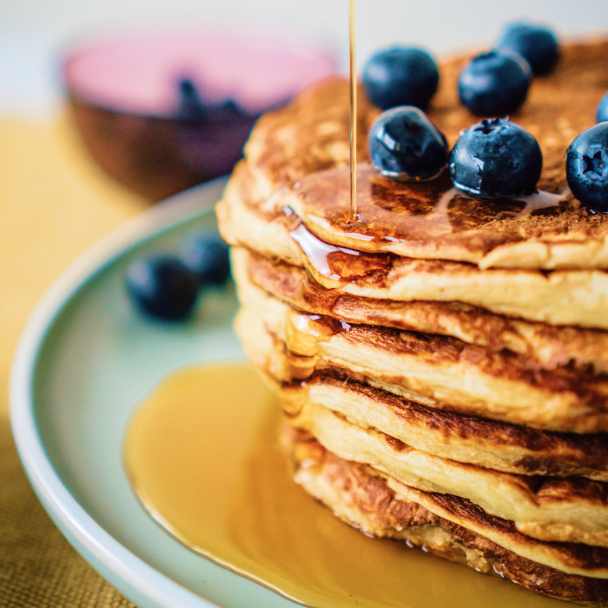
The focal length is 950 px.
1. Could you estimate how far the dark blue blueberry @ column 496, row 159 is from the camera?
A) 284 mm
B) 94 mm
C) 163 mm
C)
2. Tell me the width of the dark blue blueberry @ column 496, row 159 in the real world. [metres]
0.016 m
